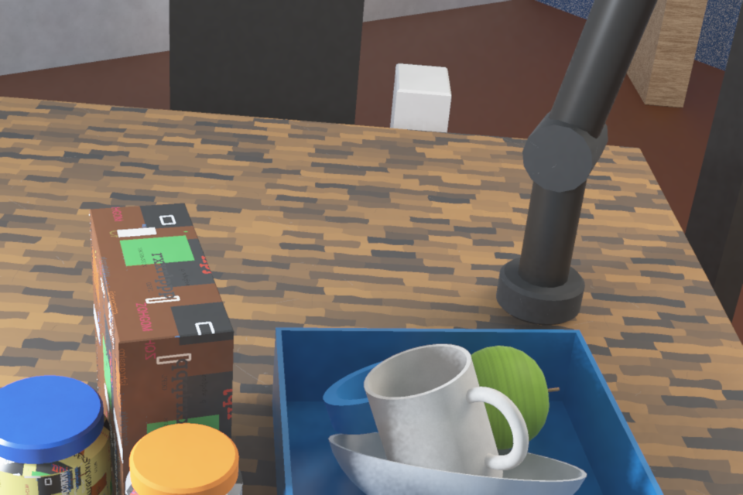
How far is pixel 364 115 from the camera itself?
3493 mm

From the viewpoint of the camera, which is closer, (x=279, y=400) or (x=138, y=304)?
(x=138, y=304)

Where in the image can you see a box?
(156,328)

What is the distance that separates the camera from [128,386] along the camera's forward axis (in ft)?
2.122

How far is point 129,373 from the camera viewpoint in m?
0.643

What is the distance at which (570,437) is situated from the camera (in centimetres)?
91.5

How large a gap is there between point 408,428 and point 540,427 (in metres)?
0.160

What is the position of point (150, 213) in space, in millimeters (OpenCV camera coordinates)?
(-158, -25, 776)

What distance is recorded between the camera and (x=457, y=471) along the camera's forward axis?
28.90 inches

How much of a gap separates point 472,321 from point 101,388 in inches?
15.88

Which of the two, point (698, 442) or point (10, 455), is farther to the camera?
point (698, 442)

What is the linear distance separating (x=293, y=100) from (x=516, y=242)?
1.547m

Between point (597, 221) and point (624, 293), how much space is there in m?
0.168

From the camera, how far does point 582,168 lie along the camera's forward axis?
99.2 cm

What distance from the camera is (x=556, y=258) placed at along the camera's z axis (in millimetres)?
1057

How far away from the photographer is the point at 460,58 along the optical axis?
408.9 centimetres

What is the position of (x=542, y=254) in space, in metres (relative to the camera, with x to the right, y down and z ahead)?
(0.167, 0.007, 1.056)

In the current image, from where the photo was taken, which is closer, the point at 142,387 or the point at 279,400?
the point at 142,387
